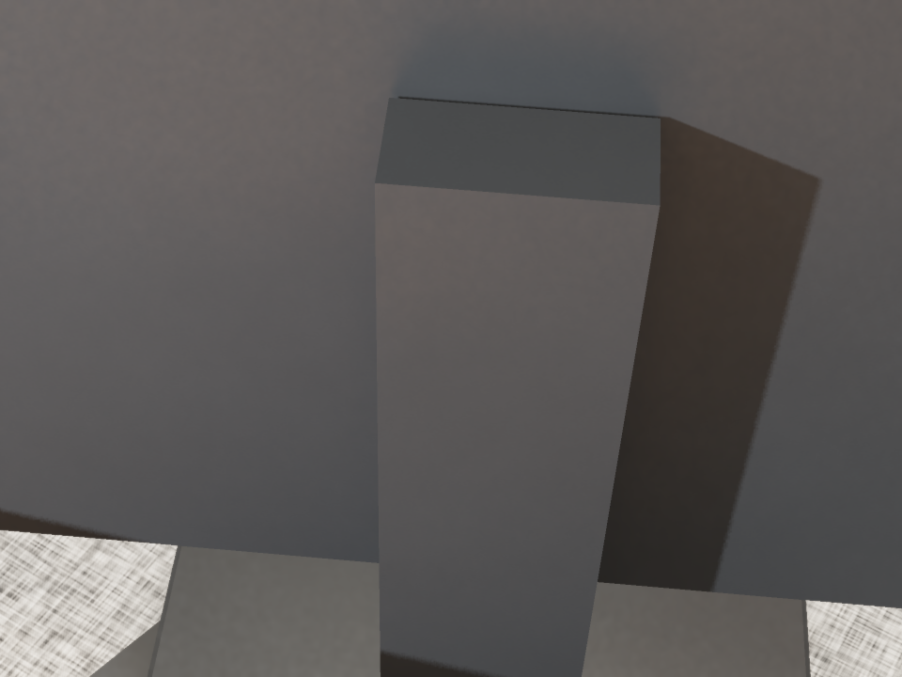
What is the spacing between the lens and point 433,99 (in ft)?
1.131

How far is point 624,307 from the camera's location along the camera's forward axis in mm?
347

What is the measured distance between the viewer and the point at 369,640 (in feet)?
1.870

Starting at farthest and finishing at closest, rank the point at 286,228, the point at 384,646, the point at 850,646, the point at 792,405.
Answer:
the point at 850,646 > the point at 384,646 > the point at 792,405 > the point at 286,228

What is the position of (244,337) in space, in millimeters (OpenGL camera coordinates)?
(-49, 0, -406)

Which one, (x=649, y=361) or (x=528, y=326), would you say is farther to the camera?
(x=649, y=361)

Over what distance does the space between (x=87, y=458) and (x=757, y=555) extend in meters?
0.181

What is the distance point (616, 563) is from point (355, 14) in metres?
0.195

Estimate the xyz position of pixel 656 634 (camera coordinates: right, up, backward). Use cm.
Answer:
(7.0, -10.0, -57.5)

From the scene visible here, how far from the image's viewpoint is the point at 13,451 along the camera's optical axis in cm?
45.0

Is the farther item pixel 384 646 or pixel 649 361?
pixel 384 646

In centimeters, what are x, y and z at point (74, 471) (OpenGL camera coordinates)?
(-10.1, -3.6, -45.4)

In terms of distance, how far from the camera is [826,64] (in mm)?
329

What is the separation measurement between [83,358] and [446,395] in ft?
0.328

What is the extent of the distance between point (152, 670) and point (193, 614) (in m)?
0.024

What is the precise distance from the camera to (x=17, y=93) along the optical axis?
13.91 inches

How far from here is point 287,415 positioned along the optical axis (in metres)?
0.428

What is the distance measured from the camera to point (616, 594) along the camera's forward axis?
58.4 cm

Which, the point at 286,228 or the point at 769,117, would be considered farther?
the point at 286,228

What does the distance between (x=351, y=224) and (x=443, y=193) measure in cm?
5.1

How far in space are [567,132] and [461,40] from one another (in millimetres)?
28

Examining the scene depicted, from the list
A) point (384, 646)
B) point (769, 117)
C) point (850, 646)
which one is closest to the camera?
point (769, 117)

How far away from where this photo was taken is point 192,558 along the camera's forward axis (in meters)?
0.589
